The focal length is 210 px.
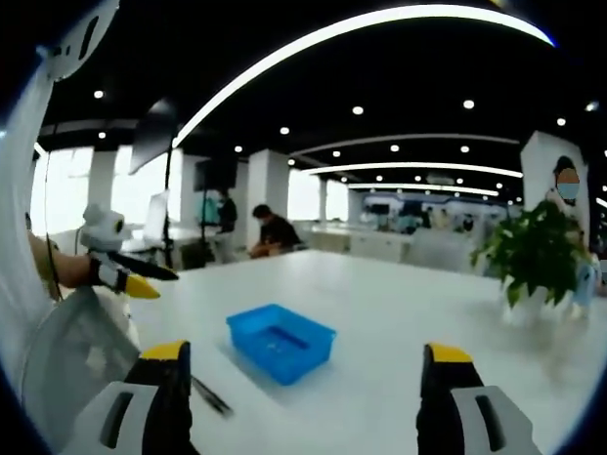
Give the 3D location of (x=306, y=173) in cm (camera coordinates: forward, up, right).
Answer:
(588.7, 158.0, 8.3)

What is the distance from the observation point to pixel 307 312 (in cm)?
49.3

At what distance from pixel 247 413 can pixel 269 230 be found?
235.2 cm

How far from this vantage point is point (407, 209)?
16.455 feet

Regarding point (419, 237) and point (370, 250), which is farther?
point (370, 250)

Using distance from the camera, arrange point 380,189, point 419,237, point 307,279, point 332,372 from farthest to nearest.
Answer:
point 380,189, point 419,237, point 307,279, point 332,372

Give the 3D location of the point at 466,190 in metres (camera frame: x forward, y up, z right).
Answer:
(4.031, 1.039, 4.146)

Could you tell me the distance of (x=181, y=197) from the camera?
3.828 m

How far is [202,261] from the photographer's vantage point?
89.18 inches

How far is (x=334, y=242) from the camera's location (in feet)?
11.997

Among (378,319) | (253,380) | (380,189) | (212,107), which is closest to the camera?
(253,380)

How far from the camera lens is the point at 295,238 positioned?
2.644 m

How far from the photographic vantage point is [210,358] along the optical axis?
0.277 meters

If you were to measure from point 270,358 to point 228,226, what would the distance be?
2509 mm

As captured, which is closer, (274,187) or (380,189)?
(274,187)

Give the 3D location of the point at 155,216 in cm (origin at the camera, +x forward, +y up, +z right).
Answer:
(79.8, 6.8, -69.5)

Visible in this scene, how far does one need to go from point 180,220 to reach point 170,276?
426.7 centimetres

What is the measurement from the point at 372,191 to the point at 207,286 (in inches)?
222.07

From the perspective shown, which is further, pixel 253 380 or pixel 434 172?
pixel 434 172

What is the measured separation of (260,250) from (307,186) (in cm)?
387.1

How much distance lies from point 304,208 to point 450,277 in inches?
207.22

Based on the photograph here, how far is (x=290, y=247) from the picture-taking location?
2572mm

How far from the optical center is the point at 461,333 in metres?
0.332
